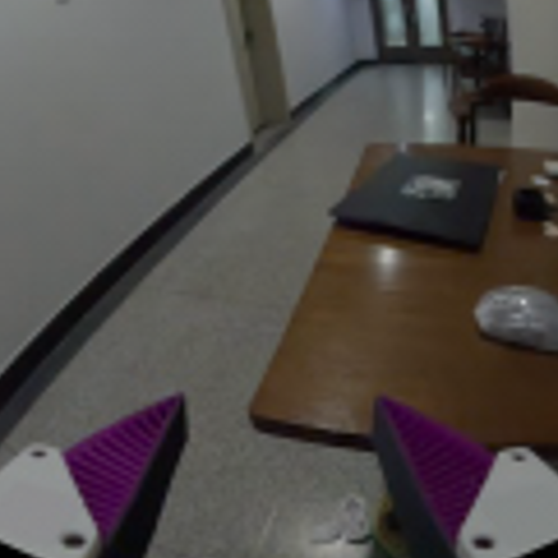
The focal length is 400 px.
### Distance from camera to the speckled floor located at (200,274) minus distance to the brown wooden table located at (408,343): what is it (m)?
1.57

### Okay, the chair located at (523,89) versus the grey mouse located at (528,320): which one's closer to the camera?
grey mouse

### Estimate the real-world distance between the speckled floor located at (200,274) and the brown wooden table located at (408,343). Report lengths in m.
1.66

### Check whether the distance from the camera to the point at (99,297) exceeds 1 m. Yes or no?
yes

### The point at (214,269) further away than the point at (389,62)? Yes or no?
no

